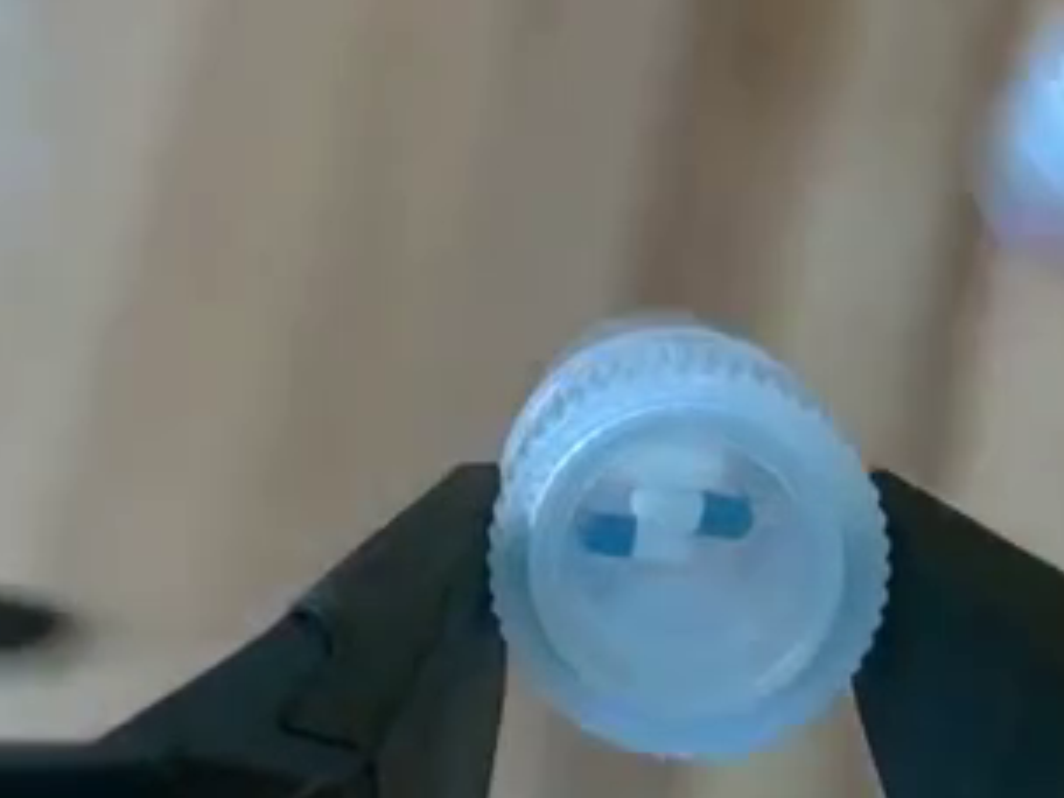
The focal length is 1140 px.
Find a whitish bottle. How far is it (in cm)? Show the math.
Position in the image: (684, 575)
Edge pixels: (687, 327), (687, 757)
Size in the image = 757 - 327 = 430 px
Actual size ~ 3.4 cm
Depth = focal length * actual size / size in the image = 1140 * 3.4 / 430 = 9.0 cm
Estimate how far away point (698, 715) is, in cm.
8.9
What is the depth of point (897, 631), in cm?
8.8
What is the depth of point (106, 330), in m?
0.301
